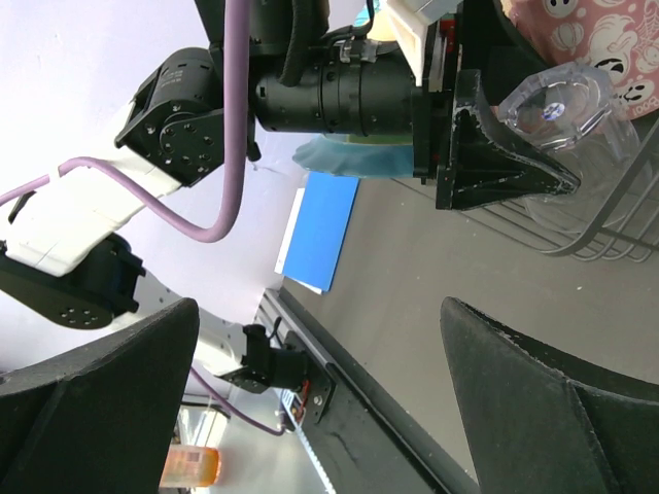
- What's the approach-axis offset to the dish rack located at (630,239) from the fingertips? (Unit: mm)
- 112 mm
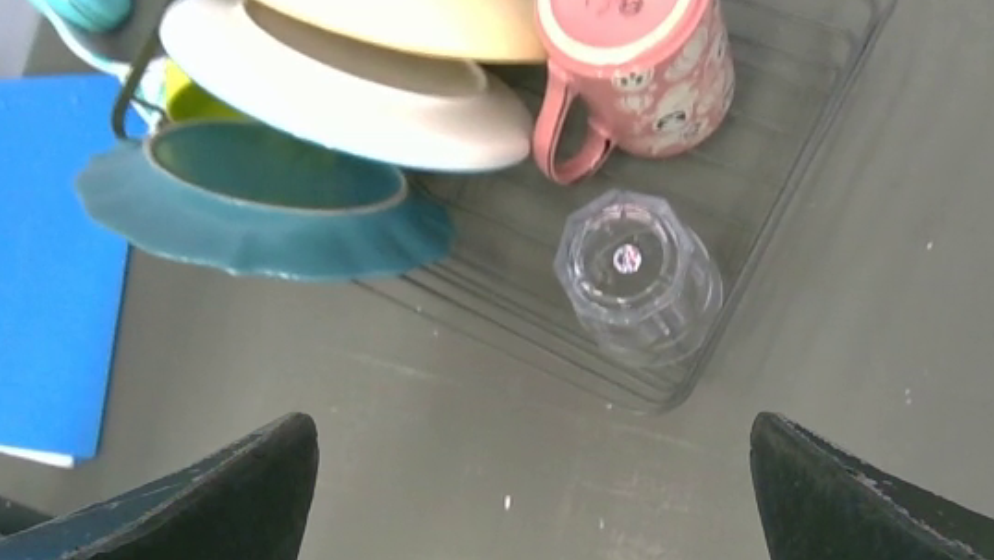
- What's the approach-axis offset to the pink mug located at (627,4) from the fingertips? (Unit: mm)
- 249 mm
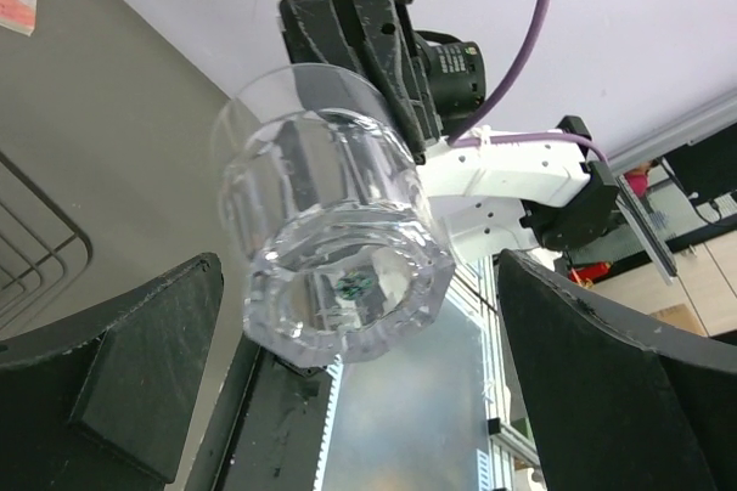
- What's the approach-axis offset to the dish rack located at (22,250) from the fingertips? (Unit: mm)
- 165 mm
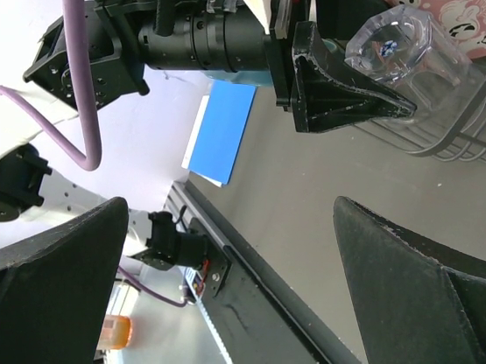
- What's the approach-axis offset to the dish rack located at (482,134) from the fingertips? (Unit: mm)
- 128 mm
